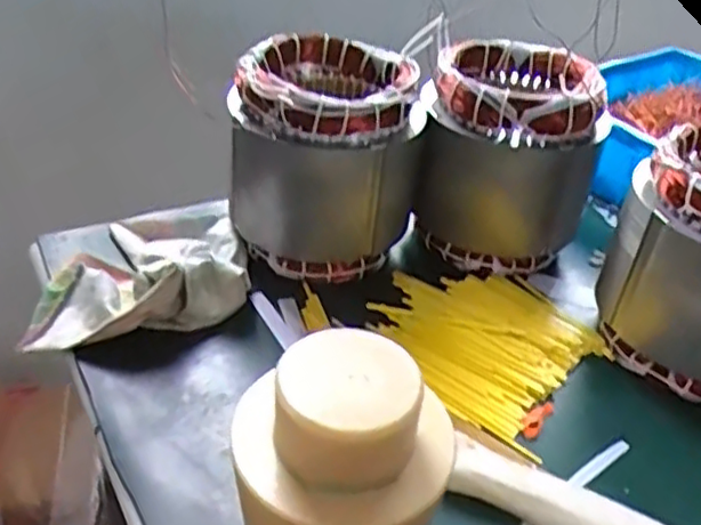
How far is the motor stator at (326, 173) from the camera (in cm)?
62.0
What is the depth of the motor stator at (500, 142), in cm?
65.3
